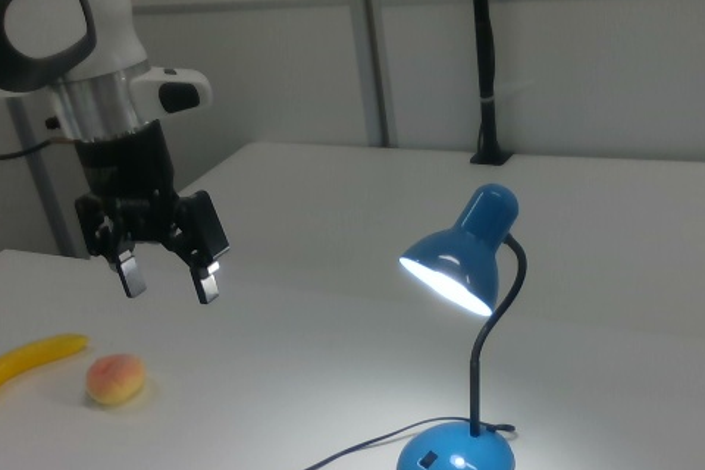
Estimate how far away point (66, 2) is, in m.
0.655
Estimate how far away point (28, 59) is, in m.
0.636
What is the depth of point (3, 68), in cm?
63.0
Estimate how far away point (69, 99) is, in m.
0.721
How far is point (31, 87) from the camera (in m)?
0.658
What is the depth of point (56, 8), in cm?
64.7
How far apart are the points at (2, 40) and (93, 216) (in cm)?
23.0
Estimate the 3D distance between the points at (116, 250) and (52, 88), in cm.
16.2
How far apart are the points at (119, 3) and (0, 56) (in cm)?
12.7
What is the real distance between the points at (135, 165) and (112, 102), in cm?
5.6
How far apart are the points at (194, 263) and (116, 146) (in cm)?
12.0
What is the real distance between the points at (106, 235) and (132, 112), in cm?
16.6
